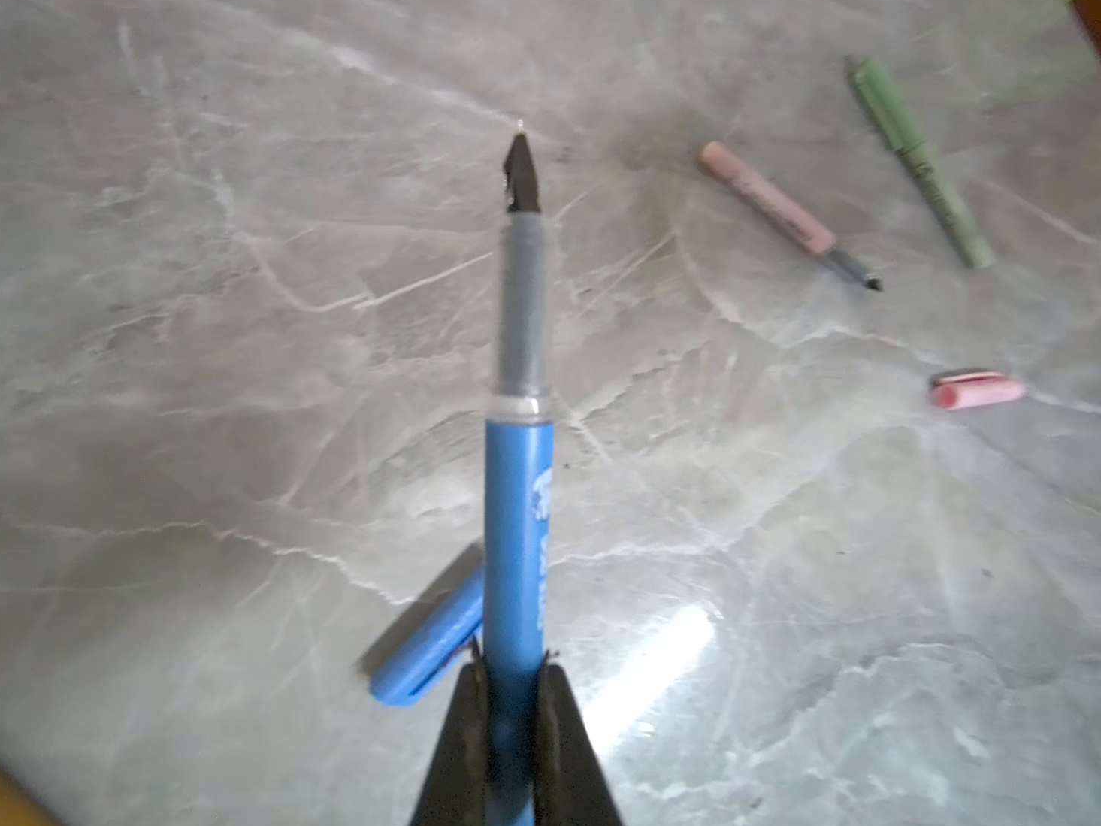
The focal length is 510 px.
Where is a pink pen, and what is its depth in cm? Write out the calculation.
Position in the image: (773, 202)
Opposite edges: (703, 147), (878, 290)
Apparent span = sqrt((878 - 703)^2 + (290 - 147)^2) = 226 px
Actual span: about 12.4 cm
Depth = focal length * actual span / apparent span = 510 * 12.4 / 226 = 28.0 cm
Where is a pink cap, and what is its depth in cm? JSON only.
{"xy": [976, 390], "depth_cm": 27.9}
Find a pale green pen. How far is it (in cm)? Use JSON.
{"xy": [922, 161], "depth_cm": 30.3}
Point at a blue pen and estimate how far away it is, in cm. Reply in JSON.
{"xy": [518, 512], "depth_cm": 8.4}
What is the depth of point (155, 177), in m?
0.18
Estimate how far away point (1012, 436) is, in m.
0.30
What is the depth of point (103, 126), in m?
0.18
